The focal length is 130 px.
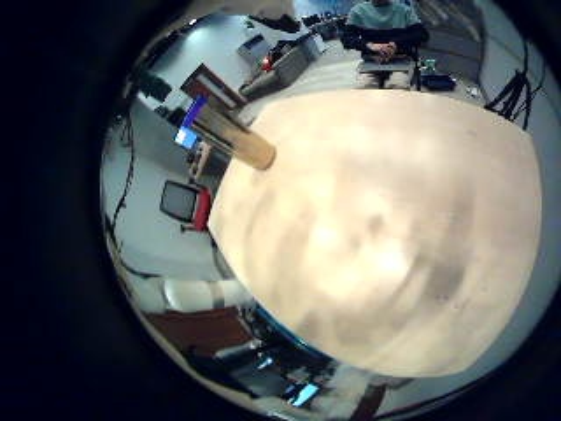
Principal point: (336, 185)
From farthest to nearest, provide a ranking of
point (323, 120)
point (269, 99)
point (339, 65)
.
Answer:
point (269, 99), point (339, 65), point (323, 120)

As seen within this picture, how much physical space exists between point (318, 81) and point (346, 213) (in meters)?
2.365

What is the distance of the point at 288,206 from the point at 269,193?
3.71 inches

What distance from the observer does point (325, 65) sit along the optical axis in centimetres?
199.3

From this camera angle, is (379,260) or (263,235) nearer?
(379,260)

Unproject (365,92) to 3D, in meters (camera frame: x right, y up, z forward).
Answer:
(0.097, 0.315, 0.380)

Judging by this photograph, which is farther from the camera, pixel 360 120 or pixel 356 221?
pixel 360 120

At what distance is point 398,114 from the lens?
0.307 m

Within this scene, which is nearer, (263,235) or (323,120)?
(263,235)

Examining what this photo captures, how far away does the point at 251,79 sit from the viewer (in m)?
2.338

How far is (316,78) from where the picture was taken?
188.1 centimetres

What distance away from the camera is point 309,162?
0.357 metres

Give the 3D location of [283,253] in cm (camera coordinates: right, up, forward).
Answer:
(-13.5, -17.1, 29.4)

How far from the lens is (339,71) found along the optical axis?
1734 millimetres

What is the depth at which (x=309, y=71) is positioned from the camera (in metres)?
2.138

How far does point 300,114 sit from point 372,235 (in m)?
0.475

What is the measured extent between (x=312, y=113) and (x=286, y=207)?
338 millimetres

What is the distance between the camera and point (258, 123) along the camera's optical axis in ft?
1.899

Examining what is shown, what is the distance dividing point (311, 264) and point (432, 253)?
0.808 ft

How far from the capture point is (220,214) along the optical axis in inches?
18.30

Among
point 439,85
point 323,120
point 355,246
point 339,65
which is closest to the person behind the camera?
point 355,246

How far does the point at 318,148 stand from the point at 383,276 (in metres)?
0.345

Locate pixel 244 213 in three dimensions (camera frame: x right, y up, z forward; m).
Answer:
(-0.322, -0.097, 0.396)
